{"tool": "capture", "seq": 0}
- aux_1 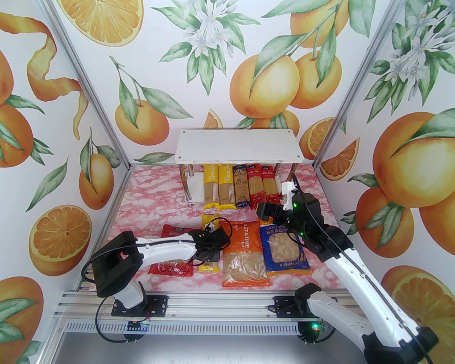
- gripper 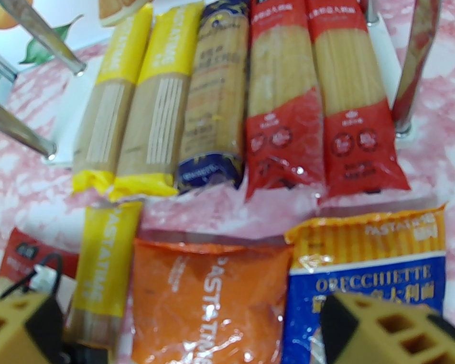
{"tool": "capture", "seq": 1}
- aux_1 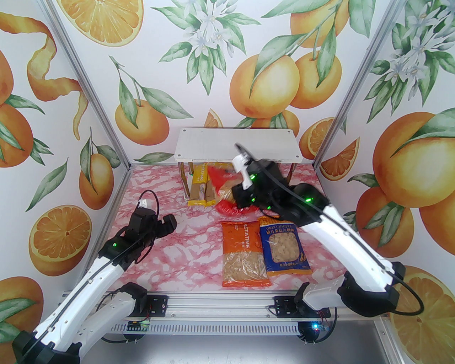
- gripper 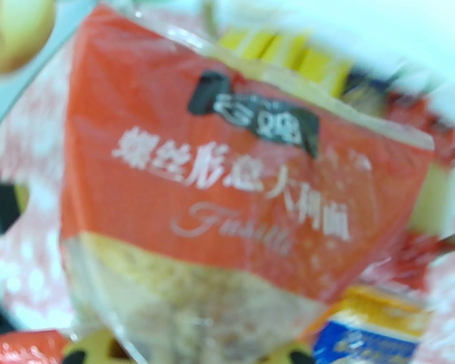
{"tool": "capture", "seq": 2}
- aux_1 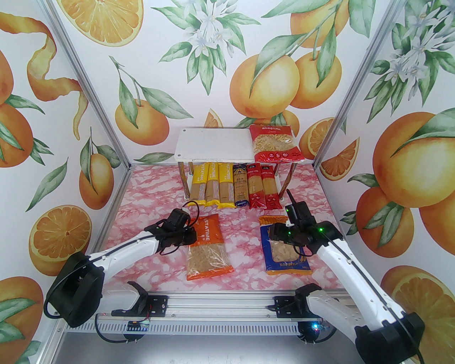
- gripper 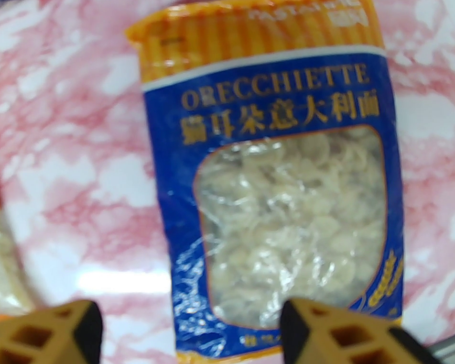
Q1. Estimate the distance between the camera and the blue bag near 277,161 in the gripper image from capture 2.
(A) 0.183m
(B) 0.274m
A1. (A)

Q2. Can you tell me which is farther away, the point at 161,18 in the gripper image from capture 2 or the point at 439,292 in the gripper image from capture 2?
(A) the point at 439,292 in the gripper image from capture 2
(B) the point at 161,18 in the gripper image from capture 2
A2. (A)

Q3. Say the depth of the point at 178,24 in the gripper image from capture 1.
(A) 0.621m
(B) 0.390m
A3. (A)

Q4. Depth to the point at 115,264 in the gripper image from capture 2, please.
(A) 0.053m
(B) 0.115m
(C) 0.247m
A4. (C)

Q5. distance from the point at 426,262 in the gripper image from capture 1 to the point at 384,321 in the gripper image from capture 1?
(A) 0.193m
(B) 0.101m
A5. (B)

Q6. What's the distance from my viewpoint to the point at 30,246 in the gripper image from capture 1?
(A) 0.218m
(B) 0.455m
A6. (B)

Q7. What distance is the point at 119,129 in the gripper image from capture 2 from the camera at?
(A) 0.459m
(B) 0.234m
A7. (B)

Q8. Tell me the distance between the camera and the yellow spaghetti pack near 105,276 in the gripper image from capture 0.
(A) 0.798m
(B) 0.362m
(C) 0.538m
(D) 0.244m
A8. (B)

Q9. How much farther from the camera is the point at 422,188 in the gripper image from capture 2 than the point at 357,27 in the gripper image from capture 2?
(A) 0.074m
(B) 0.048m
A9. (B)

